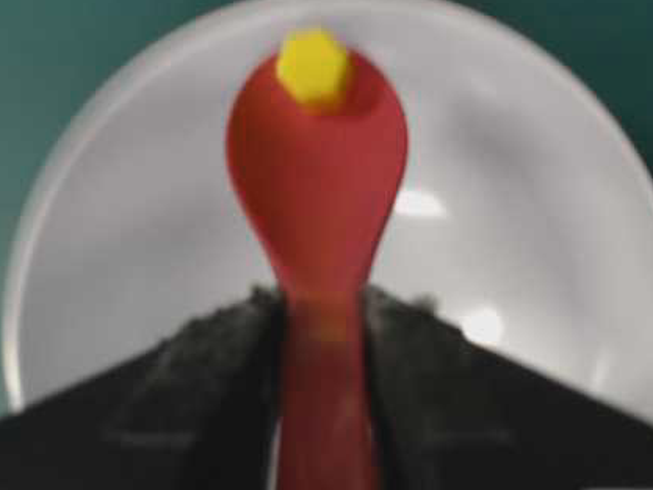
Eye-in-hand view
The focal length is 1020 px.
Range to point (392, 16)? 0.237 m
What's the z-distance of point (473, 313) from the camera? 0.269 m
How much extra distance from the camera does point (144, 21) have compared with point (163, 263)? 0.054 m
What distance is point (611, 160) from the camera at? 0.224 m
